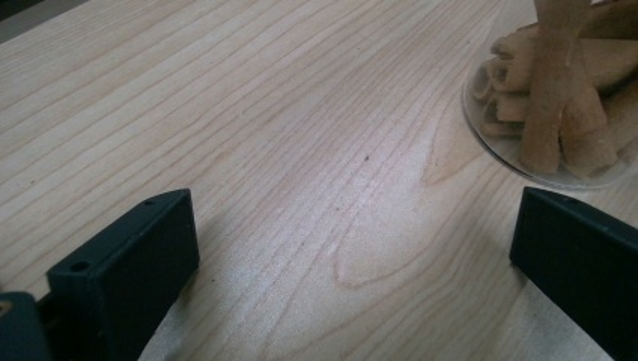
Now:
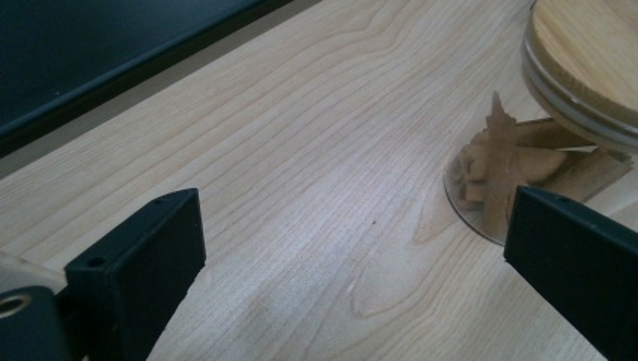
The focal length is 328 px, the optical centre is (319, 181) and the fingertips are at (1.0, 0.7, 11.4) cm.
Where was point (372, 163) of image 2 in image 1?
[364, 82]
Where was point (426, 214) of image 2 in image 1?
[439, 146]
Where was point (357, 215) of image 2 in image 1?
[343, 150]
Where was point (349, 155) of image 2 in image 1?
[333, 74]
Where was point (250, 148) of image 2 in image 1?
[200, 69]
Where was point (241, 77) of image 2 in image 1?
out of view
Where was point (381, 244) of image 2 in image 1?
[377, 187]
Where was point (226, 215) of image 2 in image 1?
[162, 155]
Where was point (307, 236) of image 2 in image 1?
[273, 179]
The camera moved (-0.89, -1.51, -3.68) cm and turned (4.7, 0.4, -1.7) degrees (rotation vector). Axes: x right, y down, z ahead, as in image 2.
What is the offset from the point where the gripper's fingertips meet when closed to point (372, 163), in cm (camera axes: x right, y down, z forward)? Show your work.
In image 1: (364, 82)
Lens distortion: small
Corrected for the turn = (364, 82) rotated by (-4.7, -0.4, 1.7) degrees = (363, 112)
Shift in y = 112 − 163 = -51 px
Pixels from centre = 112 − 181 = -69 px
Depth = (focal length × move down − pixels from centre × move ahead) / shift = (328 × (-1.51) − (-69) × (-3.68)) / (-51) = (-495.28 − 253.92) / (-51) = -749.2 / (-51) = 14.7 cm
Right of the camera = (x − centre x) × depth / focal length = (372 − 319) × 14.7 / 328 = 2.4 cm
Down from the camera = (y − centre y) × depth / focal length = (163 − 181) × 14.7 / 328 = -0.8 cm
Offset = (right, down, depth) − fingertips = (2.4, -0.8, 14.7) − (1.0, 0.7, 11.4) = (1.4, -1.5, 3.3) cm
Is that point where the fingertips would close? no
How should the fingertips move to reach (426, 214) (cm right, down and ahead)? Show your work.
In image 1: (439, 146)
Lens distortion: small
Corrected for the turn = (439, 146) rotated by (-4.7, -0.4, 1.7) degrees = (436, 177)
Shift in y = 177 − 214 = -37 px
Pixels from centre = 177 − 181 = -4 px
Depth = (focal length × move down − pixels from centre × move ahead) / shift = (328 × (-1.51) − (-4) × (-3.68)) / (-37) = (-495.28 − 14.72) / (-37) = -510 / (-37) = 13.8 cm
Right of the camera = (x − centre x) × depth / focal length = (426 − 319) × 13.8 / 328 = 4.5 cm
Down from the camera = (y − centre y) × depth / focal length = (214 − 181) × 13.8 / 328 = 1.4 cm
Offset = (right, down, depth) − fingertips = (4.5, 1.4, 13.8) − (1.0, 0.7, 11.4) = (3.5, 0.7, 2.4) cm
Is that point where the fingertips would close? no
